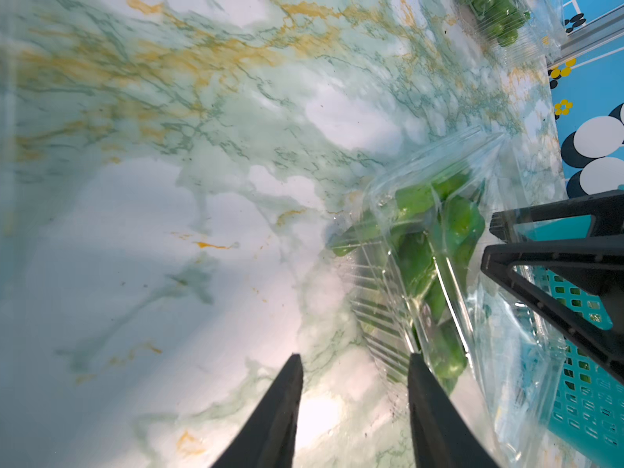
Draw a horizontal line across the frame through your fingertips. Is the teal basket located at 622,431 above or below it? below
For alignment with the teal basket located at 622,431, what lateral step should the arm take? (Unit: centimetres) right: 22.9
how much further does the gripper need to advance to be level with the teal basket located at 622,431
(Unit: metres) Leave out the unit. 0.059
